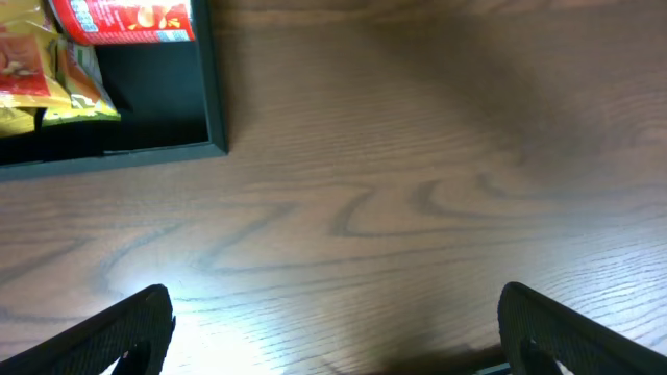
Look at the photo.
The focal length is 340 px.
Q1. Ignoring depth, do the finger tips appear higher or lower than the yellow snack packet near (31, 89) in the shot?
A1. lower

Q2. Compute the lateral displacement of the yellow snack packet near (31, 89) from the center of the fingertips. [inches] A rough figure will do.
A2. left: 9 inches

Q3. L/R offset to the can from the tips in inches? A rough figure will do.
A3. left: 7 inches

